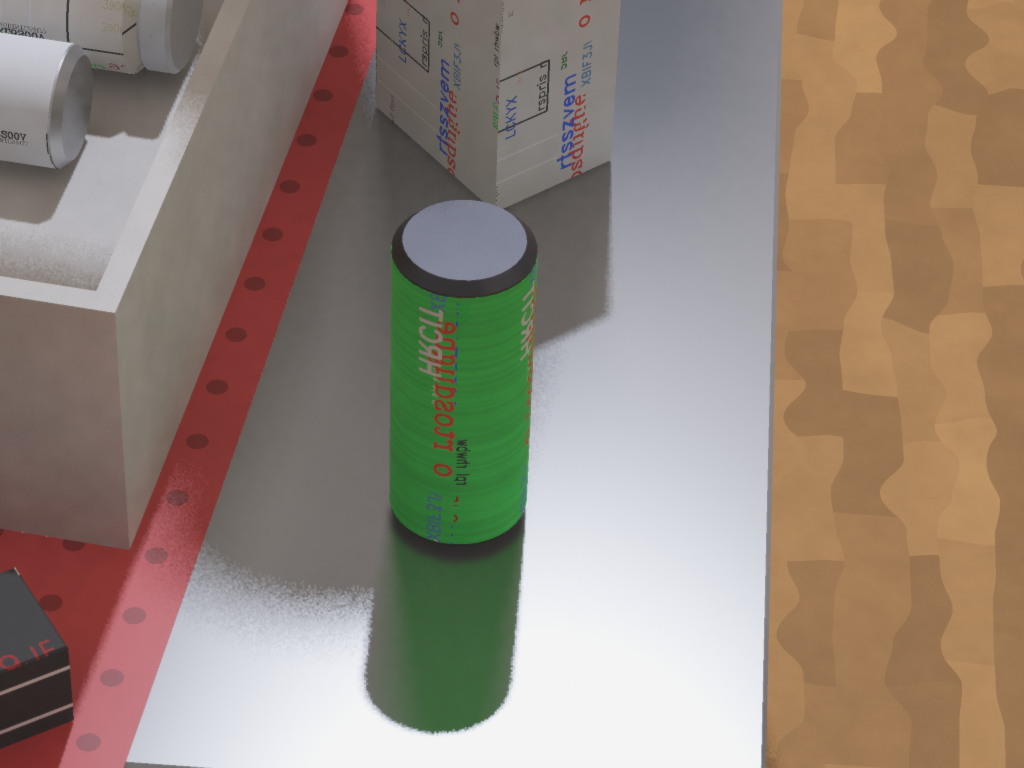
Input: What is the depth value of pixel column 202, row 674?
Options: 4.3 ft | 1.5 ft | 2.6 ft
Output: 4.3 ft
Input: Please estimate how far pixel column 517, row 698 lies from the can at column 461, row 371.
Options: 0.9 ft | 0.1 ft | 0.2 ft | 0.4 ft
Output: 0.4 ft
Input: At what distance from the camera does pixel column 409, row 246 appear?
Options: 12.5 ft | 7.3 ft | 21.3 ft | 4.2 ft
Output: 4.2 ft
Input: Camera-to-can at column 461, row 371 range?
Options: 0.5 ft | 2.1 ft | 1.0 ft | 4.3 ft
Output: 4.3 ft
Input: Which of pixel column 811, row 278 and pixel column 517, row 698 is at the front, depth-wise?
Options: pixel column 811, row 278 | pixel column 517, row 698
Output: pixel column 517, row 698
